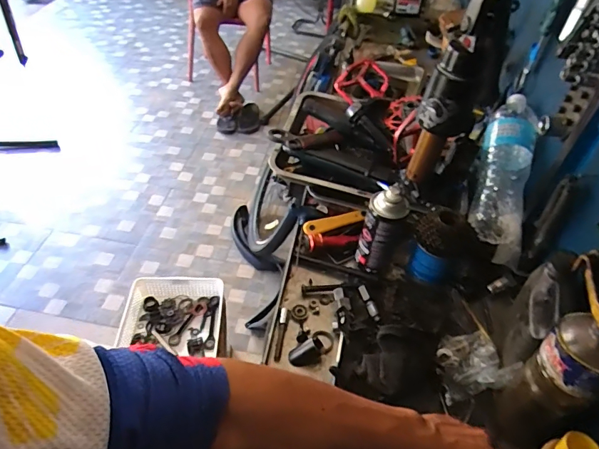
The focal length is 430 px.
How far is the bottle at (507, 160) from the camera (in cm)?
81.0
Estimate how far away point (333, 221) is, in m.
0.82
